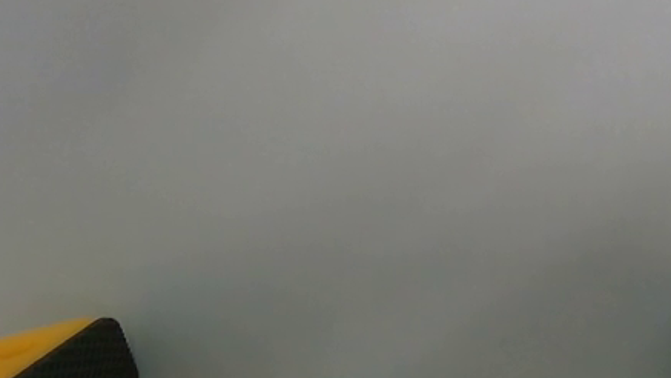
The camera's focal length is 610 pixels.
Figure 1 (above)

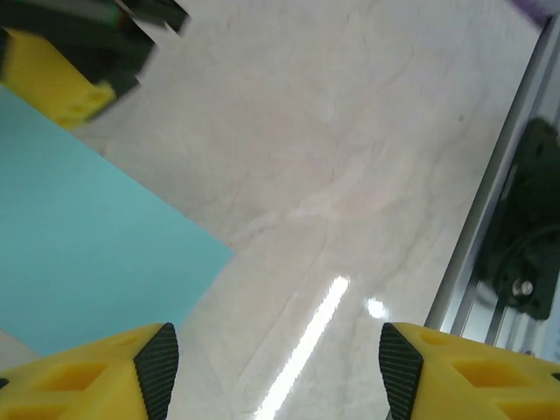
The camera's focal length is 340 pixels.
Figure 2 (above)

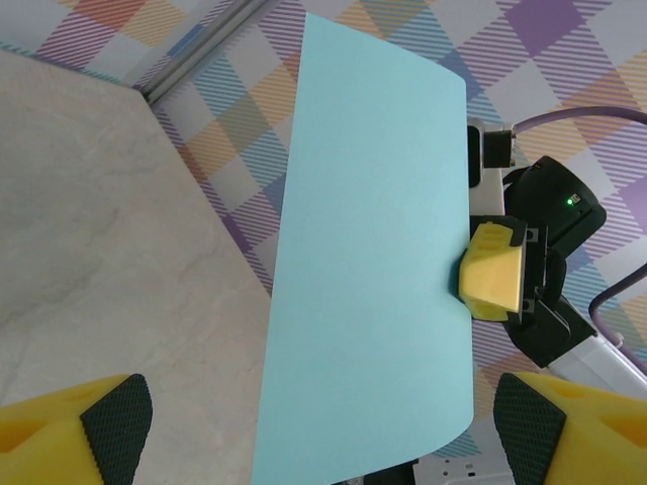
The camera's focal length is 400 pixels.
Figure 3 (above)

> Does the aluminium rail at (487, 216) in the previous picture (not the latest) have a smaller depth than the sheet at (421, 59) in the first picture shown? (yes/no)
No
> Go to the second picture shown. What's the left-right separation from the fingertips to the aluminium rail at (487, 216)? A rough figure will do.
Right: 7in
